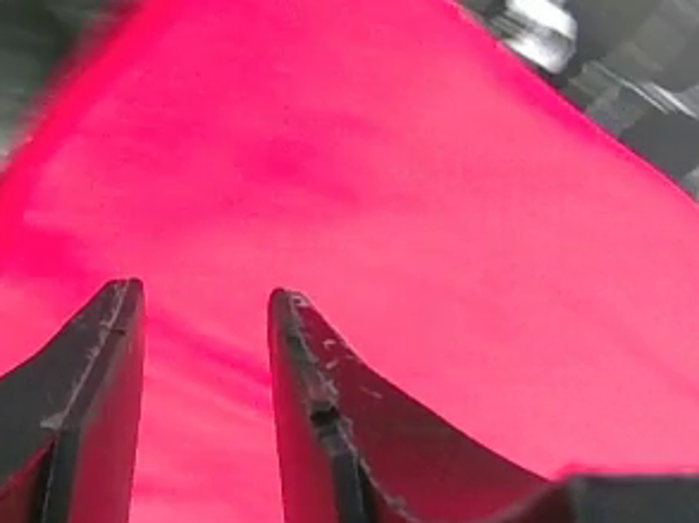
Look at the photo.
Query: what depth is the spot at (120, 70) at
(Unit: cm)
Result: 21.6 cm or so.
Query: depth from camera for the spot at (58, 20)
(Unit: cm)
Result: Around 20.5 cm.
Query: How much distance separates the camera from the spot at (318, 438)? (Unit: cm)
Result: Depth: 8.9 cm.
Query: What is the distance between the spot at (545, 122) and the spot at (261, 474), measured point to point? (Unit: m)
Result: It comes to 0.131 m.
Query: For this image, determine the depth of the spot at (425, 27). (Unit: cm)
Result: Approximately 24.3 cm.
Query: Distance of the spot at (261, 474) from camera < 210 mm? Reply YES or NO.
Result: NO
